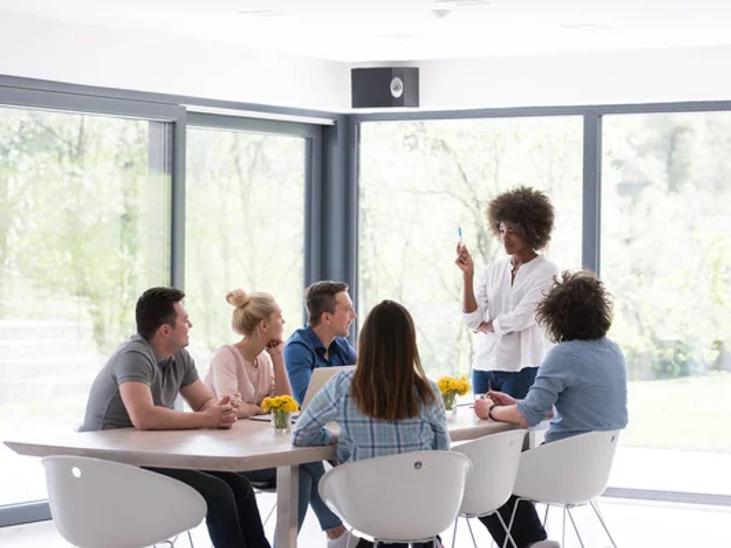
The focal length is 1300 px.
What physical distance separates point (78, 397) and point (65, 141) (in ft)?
4.51

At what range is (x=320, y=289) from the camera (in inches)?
214

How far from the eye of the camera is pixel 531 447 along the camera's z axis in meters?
5.30

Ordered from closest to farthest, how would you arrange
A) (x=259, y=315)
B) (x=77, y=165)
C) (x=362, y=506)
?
(x=362, y=506)
(x=259, y=315)
(x=77, y=165)

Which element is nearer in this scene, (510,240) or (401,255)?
(510,240)

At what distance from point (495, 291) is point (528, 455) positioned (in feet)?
4.14

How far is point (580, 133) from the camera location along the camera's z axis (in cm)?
784

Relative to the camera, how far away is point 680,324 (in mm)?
7661

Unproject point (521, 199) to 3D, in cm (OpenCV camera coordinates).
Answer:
(70, -33, 578)

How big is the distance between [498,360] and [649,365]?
2229 mm

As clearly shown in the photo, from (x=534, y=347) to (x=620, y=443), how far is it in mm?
2210

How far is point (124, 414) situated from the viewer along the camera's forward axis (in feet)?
15.4

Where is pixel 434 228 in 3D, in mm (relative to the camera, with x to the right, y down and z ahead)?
(440, -295, 8317)

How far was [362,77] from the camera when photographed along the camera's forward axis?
8110 millimetres

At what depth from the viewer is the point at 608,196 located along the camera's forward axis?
25.6 ft

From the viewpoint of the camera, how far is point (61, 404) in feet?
22.6

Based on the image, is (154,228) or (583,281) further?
(154,228)

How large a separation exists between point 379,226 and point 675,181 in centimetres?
193

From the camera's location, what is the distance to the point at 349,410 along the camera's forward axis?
13.5 ft

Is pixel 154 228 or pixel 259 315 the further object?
pixel 154 228

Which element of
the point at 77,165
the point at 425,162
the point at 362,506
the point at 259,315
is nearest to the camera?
the point at 362,506

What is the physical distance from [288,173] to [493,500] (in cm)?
417

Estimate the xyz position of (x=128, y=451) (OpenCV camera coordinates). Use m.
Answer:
(-0.75, 0.56, 4.11)
